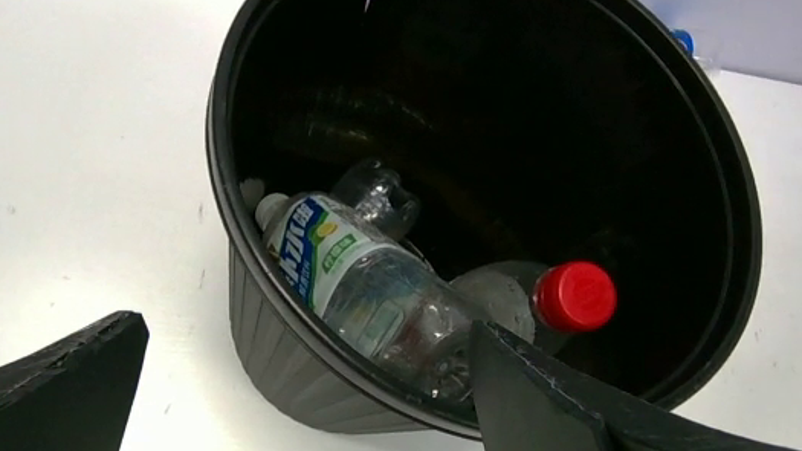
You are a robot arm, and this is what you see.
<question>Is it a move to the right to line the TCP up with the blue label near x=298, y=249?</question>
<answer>no</answer>
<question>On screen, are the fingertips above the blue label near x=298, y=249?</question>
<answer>no</answer>
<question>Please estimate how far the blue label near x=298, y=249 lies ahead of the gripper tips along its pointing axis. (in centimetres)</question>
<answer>13.9 centimeters</answer>
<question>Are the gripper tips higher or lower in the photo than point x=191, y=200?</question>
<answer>lower</answer>
